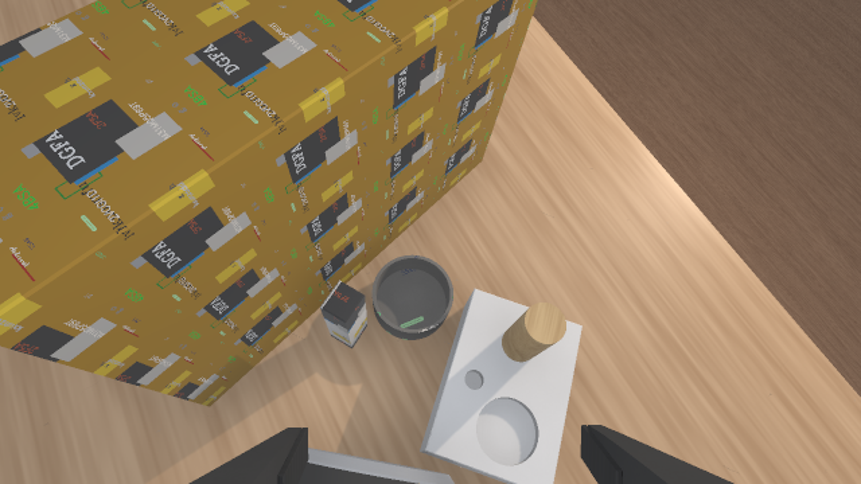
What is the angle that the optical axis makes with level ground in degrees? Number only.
64
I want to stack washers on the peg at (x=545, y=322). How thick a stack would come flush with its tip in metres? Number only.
0.05
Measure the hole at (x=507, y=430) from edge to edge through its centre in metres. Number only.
0.03
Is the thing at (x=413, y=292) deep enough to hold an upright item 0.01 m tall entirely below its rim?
Yes
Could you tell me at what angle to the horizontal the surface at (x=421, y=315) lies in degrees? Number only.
0
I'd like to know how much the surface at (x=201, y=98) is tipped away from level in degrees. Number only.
0
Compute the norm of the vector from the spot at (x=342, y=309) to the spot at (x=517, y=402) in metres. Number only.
0.11
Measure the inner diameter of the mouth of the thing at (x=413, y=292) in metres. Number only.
0.05
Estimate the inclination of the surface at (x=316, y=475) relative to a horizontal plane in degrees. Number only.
29
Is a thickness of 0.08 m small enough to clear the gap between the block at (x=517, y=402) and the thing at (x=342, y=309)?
No
